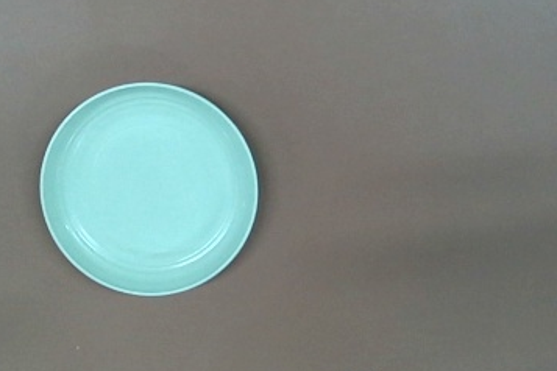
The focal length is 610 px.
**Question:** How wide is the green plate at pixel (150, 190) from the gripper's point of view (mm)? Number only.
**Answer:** 198

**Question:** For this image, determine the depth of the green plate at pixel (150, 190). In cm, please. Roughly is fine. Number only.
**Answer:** 57

